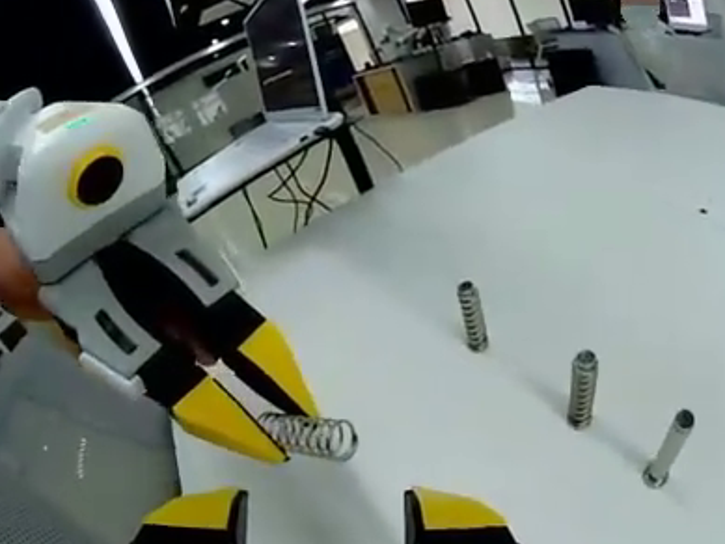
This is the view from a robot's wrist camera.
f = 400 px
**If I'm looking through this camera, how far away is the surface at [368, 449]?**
25.2 cm

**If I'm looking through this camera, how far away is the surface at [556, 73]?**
372.2 cm

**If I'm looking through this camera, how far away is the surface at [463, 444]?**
23.1 cm

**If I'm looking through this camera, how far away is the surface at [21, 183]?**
10.0 cm

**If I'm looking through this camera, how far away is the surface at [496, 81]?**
457.6 cm

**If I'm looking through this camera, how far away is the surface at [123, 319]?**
14.5 cm

